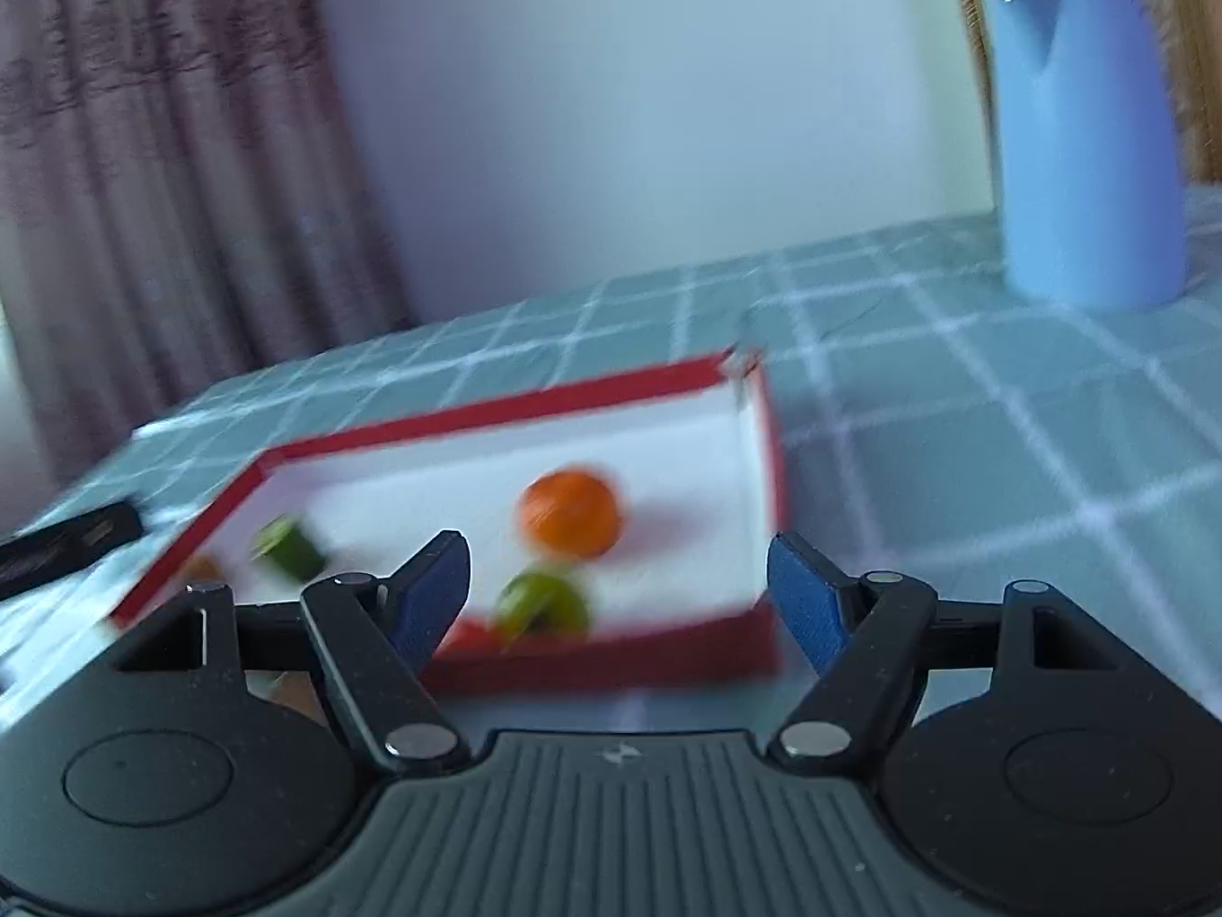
1. Width of the orange at [569, 515] greater than 3 inches?
(A) No
(B) Yes
(A) No
2. between the orange at [569, 515] and the blue jug which is further from camera
(A) the orange
(B) the blue jug
(B) the blue jug
3. Estimate how far from the lens the green tomato at [539, 601] is.
(A) 16.7 inches
(B) 8.5 inches
(B) 8.5 inches
4. Find the real distance, not the image one, between the green tomato at [539, 601] and the orange at [569, 515].
(A) 4.9 inches
(B) 10.6 inches
(C) 1.0 inches
(D) 2.3 inches
(D) 2.3 inches
